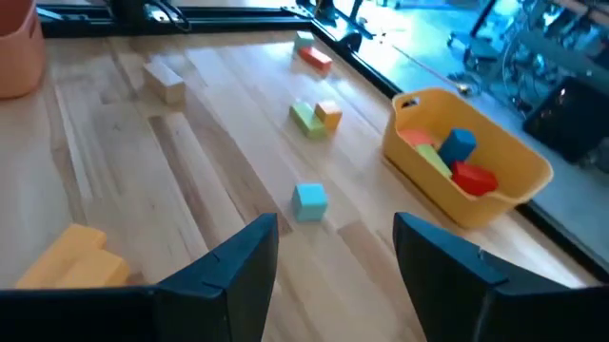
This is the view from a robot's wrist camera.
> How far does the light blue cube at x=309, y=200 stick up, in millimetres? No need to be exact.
30 millimetres.
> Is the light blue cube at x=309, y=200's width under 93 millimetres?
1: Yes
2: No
1
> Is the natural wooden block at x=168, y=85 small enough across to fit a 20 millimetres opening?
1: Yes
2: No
2
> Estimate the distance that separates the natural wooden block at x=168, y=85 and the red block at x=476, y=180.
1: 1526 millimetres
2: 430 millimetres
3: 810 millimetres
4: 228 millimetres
2
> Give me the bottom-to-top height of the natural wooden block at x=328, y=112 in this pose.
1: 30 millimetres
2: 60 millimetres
1
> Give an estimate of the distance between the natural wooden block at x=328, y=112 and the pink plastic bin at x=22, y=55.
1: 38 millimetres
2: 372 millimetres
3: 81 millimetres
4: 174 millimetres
2
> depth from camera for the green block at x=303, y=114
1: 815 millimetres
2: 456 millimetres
2
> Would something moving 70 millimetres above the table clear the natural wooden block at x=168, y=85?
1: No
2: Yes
2
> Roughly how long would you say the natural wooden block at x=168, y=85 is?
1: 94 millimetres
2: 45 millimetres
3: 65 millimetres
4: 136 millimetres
3
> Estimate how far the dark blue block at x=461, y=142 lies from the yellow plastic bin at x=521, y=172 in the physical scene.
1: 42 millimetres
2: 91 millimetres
2
